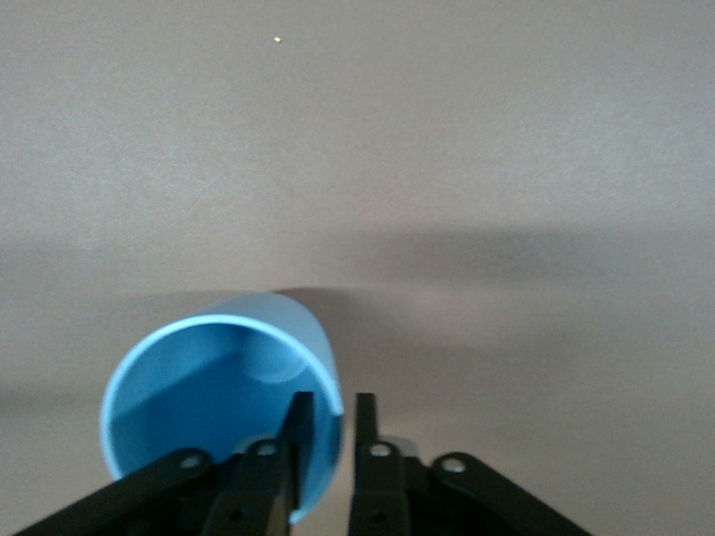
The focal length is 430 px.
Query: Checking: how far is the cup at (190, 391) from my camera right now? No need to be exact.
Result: 7 in.
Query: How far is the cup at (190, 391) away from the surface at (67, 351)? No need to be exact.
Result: 4 in.
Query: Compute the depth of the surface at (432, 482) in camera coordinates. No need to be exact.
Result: 4 in.
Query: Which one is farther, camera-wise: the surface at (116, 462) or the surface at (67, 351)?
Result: The surface at (67, 351).
